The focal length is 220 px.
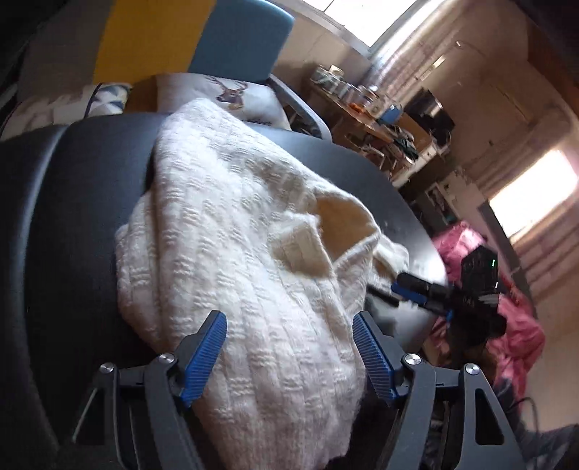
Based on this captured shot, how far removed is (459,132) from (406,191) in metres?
1.141

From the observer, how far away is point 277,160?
0.275 m

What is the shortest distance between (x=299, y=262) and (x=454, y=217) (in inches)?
107.26

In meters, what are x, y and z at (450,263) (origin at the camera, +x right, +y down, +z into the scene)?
(0.712, 0.045, 0.792)

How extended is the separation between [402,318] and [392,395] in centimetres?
31.7

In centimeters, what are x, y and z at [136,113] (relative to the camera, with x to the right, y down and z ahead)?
(-27.9, -25.7, 27.6)

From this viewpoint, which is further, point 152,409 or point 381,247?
point 381,247

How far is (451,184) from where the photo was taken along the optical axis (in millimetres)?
2086

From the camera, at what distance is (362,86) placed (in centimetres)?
106.8

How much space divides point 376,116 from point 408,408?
5.795ft

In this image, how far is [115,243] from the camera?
0.174m

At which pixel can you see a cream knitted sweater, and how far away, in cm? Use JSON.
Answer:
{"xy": [232, 260], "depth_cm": 16.9}

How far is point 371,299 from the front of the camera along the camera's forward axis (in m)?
0.318

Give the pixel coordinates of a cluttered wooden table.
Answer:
(366, 116)

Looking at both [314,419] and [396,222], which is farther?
[396,222]

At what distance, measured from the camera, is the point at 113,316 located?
144 mm

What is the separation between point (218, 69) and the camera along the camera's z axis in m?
0.626

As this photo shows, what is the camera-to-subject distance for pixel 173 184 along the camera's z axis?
0.551 ft

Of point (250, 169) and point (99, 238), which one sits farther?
point (250, 169)
